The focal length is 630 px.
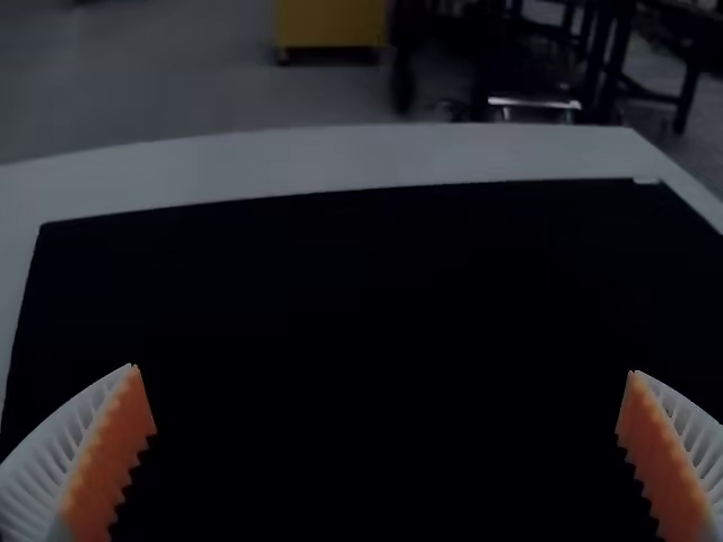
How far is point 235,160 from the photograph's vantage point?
884mm

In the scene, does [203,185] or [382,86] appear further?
[382,86]

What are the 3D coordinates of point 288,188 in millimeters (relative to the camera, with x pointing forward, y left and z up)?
(834, 137, 128)

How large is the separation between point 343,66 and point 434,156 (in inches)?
128.43

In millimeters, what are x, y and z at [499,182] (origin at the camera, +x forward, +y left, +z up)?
(909, -164, 149)

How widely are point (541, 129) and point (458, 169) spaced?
0.307 m

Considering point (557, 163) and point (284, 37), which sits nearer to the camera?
point (557, 163)

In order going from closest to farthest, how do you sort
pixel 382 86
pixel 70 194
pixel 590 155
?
pixel 70 194, pixel 590 155, pixel 382 86

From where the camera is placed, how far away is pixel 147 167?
0.847 metres

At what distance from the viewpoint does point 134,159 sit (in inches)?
34.12

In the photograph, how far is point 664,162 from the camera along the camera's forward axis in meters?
1.108

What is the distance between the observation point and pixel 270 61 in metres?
3.926

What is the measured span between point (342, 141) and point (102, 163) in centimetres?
39.1

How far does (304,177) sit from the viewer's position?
0.862 meters

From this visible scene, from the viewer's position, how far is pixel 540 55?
4474 mm

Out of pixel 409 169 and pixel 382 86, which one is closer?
pixel 409 169

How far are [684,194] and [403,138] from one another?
20.00 inches

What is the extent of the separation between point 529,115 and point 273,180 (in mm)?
2403

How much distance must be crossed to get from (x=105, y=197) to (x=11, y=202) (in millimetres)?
163

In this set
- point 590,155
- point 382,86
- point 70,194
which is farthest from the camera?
point 382,86

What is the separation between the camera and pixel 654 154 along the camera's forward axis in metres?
1.137

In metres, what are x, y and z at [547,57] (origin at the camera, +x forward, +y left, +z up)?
(4.478, -1.239, 1.771)

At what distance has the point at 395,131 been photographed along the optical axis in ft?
3.405
